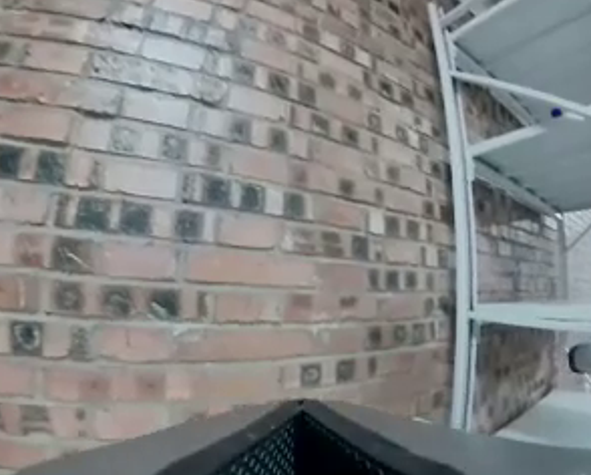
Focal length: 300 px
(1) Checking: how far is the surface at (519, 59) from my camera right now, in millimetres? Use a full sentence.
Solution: Looking through the camera, the surface at (519, 59) is about 828 millimetres away.
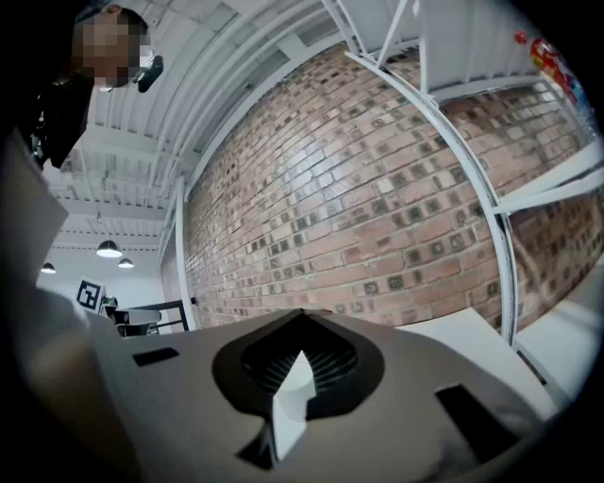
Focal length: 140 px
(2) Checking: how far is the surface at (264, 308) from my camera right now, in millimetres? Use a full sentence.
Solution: Looking through the camera, the surface at (264, 308) is about 707 millimetres away.
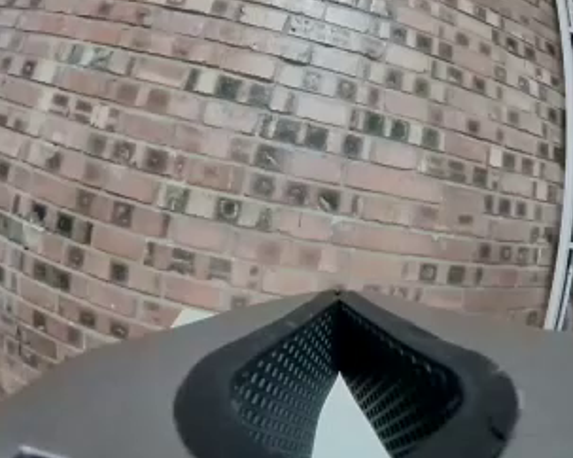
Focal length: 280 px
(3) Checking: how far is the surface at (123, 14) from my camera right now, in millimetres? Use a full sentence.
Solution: Looking through the camera, the surface at (123, 14) is about 514 millimetres away.
